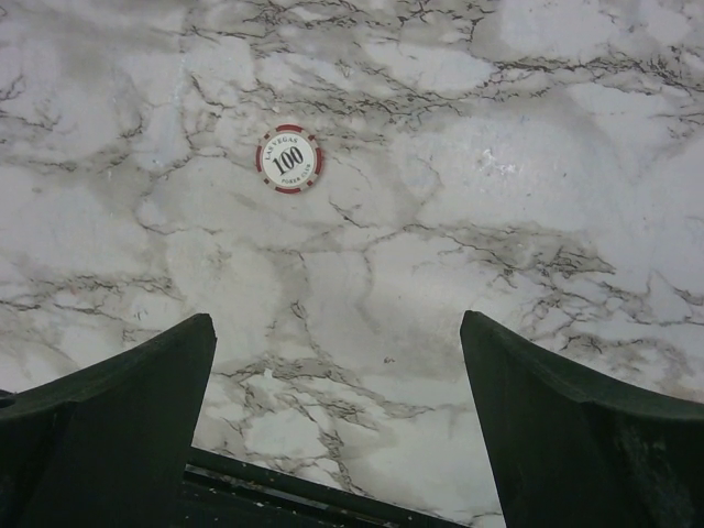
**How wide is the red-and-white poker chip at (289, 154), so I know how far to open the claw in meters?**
Roughly 0.039 metres.

